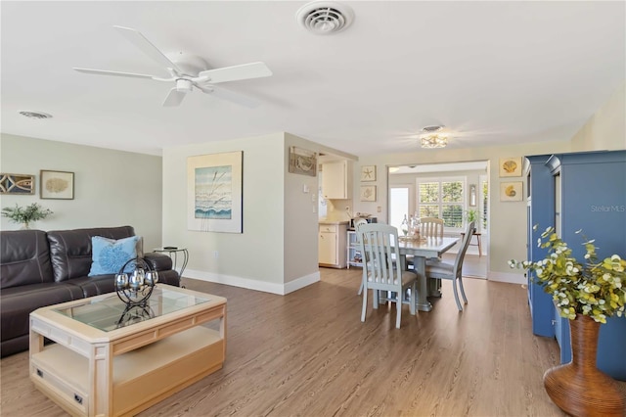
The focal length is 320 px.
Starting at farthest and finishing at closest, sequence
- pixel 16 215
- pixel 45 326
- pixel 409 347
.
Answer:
pixel 16 215 → pixel 409 347 → pixel 45 326

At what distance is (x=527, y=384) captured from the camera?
7.06ft

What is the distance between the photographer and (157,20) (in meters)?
1.72

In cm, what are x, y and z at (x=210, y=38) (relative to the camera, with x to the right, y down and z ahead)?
(-61, -101, 191)

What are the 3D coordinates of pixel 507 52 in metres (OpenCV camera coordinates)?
(1.24, -0.99, 2.05)

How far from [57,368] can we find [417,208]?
839 centimetres

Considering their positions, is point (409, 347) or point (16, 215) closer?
point (409, 347)

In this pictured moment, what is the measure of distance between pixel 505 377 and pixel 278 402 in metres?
1.58

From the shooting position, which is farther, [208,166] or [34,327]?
[208,166]

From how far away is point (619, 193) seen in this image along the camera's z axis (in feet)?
6.72

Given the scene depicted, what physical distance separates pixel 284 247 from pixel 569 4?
3.56m

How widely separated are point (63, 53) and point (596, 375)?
379 cm

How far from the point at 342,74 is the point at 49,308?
8.57ft

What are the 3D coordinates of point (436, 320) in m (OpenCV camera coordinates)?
(1.29, 1.17, 3.35)

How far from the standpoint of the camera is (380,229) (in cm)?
318

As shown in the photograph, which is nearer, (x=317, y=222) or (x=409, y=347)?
(x=409, y=347)

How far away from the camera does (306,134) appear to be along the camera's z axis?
4.43m

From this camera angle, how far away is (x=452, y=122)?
3.73 m

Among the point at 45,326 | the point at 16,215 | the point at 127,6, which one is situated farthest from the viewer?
the point at 16,215

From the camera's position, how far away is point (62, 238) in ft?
10.7

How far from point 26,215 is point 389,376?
541 cm

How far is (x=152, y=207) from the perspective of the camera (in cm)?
646

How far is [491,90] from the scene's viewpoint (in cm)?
271
